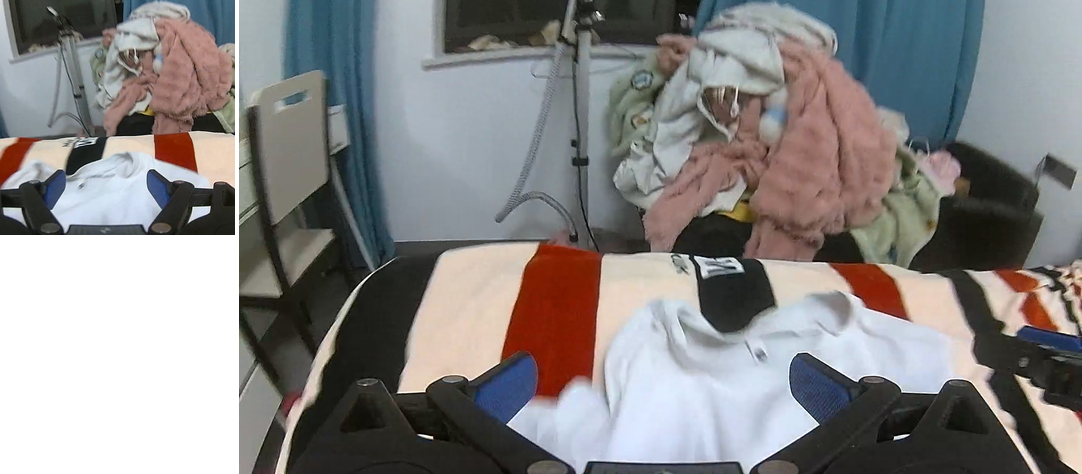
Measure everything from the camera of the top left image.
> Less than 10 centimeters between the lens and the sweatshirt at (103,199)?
no
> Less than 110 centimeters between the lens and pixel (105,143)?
yes
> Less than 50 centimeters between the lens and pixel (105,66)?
no
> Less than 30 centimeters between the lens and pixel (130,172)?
no
